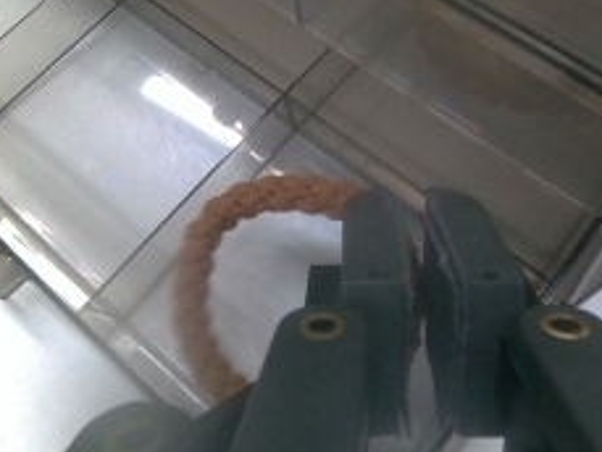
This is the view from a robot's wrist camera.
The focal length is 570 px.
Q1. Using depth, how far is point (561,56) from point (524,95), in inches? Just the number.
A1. 0.5

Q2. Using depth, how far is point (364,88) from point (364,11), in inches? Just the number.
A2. 2.1

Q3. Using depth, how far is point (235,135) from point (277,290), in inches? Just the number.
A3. 1.8

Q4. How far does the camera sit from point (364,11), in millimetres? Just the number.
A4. 99

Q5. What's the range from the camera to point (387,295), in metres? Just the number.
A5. 0.073

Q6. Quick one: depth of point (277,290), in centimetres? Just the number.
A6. 14.0

